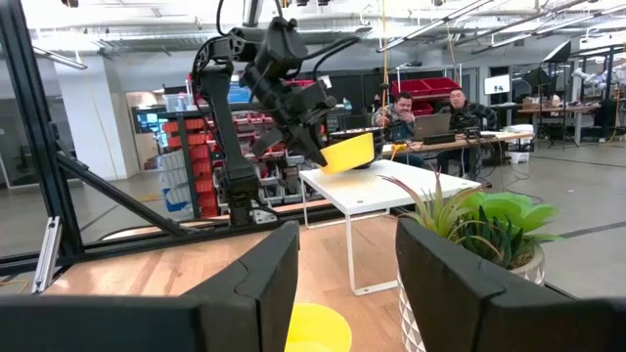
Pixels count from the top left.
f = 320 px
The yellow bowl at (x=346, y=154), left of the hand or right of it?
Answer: Right, as far as I can tell.
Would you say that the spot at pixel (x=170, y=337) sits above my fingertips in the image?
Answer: No.
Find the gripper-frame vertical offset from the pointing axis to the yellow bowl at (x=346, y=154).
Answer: The gripper should go 3.8 inches down.
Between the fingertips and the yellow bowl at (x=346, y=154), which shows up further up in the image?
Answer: In the image, the yellow bowl at (x=346, y=154) appears further up.
